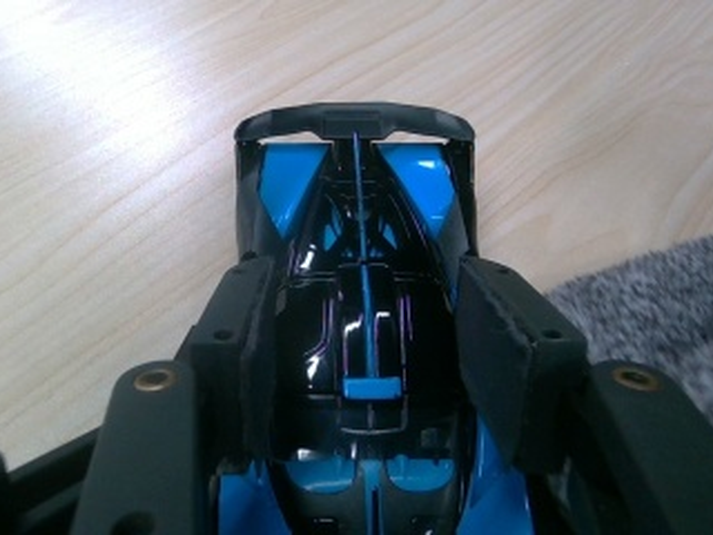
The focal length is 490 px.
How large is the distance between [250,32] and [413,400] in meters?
0.198

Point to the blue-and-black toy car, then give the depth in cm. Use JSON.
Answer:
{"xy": [355, 335], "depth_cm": 9.2}

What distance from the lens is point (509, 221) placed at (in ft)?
0.553

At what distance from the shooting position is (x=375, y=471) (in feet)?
0.273

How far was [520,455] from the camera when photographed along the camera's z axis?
2.89 inches

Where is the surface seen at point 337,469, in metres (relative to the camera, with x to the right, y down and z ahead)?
(-0.003, 0.035, 0.083)

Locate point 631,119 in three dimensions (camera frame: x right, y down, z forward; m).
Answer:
(0.111, -0.060, 0.203)

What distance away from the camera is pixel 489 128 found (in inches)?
7.65

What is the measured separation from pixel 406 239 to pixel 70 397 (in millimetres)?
98

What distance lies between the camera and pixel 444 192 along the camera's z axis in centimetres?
12.0

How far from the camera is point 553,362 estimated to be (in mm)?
69

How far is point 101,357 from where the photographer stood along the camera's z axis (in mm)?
131

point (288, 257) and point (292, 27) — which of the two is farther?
point (292, 27)

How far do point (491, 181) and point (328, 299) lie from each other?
0.105 meters

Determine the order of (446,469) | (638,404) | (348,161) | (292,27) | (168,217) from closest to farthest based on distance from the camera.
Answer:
(638,404)
(446,469)
(348,161)
(168,217)
(292,27)

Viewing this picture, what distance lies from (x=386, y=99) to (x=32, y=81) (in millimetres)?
149

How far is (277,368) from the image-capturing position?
90 millimetres

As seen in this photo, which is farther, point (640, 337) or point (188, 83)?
point (188, 83)
